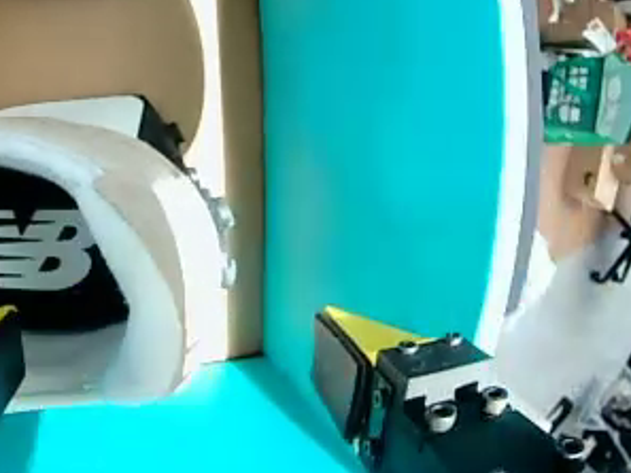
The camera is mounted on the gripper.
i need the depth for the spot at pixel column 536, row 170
Depth: 32.7 centimeters.

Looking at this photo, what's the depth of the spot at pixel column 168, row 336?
Depth: 8.0 centimeters.

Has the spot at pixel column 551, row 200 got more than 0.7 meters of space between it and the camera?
yes

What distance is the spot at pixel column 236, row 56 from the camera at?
It's about 18.8 centimeters away.

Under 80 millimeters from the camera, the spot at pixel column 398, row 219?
no

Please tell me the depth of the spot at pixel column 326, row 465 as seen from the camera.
The camera is 15.4 centimeters from the spot at pixel column 326, row 465.

